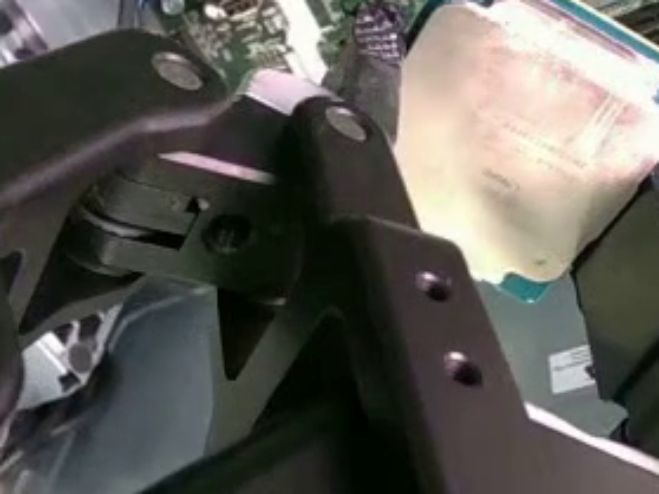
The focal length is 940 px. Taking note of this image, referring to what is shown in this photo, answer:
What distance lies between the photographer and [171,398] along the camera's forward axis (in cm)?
35.3

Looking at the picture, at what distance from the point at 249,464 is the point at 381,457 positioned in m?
0.01

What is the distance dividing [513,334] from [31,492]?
18.4 cm

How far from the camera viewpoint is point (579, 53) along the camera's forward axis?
131mm

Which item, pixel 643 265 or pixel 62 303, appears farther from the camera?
pixel 643 265

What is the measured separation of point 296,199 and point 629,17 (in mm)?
242

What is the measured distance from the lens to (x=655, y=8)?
30.8 centimetres

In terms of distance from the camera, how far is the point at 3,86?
9.2cm

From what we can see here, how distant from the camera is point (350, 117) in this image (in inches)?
4.47

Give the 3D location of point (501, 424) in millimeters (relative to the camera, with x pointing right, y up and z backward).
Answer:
(14, -14, -75)

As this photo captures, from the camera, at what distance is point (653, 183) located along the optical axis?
141 mm

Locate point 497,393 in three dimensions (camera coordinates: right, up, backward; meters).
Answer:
(0.014, -0.012, -0.078)

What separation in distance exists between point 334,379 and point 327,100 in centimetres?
3.9

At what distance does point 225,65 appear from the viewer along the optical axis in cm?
34.6

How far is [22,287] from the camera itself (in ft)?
0.30

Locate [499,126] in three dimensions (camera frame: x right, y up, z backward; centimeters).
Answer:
(2.6, 1.8, -13.8)

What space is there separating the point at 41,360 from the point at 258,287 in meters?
0.24

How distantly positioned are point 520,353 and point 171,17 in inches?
6.69

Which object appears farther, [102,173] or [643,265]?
[643,265]

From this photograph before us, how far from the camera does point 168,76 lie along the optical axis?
105mm
